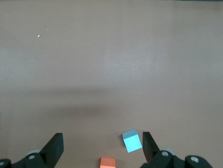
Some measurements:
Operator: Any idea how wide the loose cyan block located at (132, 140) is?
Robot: 63 mm
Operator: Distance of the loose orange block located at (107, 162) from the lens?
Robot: 566 mm
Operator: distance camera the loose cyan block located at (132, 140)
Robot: 536 mm
